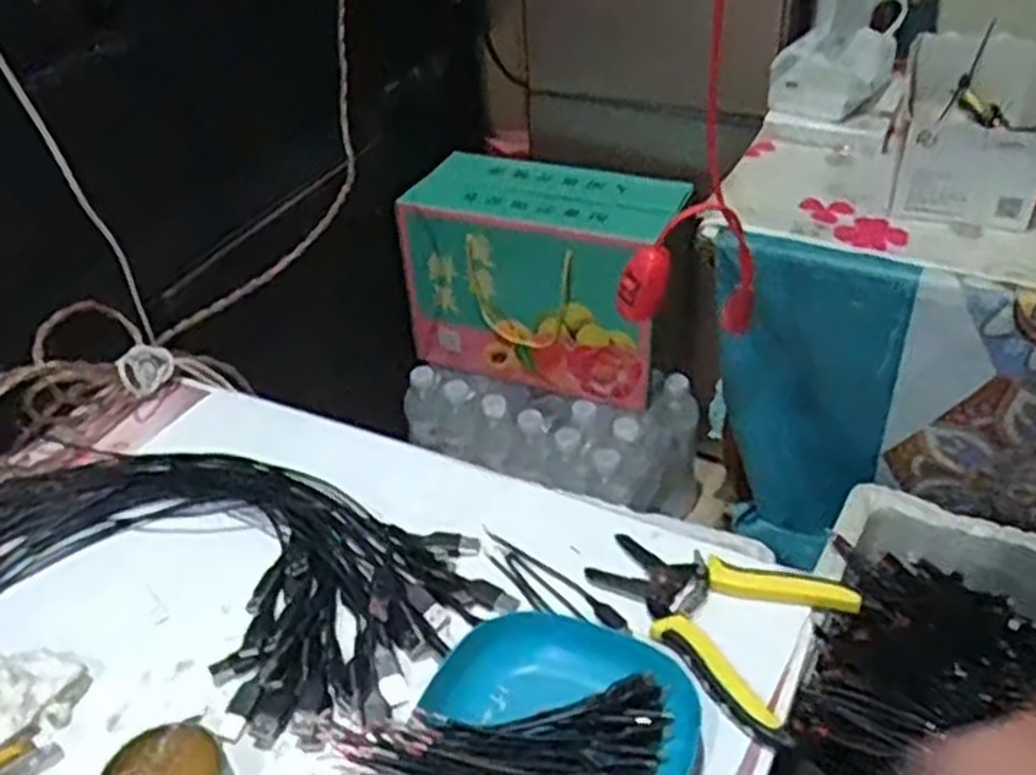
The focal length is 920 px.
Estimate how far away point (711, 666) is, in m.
0.538
